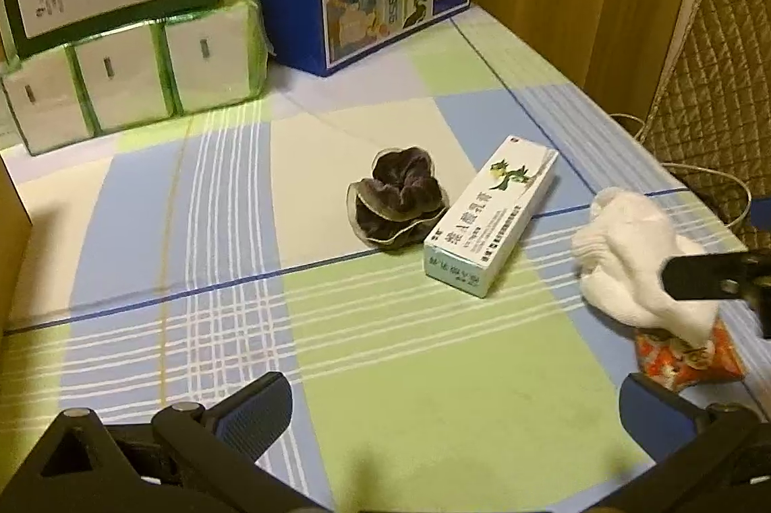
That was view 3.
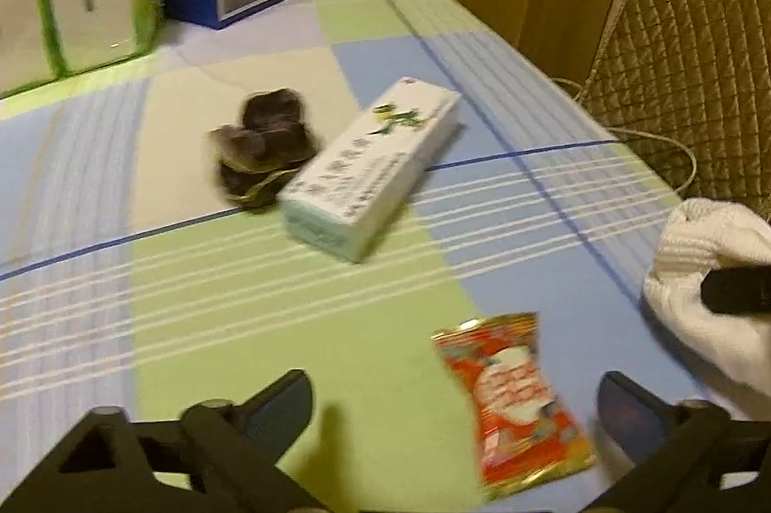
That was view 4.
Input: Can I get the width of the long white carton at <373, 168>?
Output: 1.8 inches
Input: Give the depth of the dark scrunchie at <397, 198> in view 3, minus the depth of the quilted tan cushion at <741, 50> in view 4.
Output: -11.7 inches
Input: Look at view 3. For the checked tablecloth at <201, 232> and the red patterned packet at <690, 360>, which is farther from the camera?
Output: The checked tablecloth
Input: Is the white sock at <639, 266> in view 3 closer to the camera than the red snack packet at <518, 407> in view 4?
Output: No
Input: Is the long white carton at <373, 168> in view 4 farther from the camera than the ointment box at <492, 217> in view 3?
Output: No
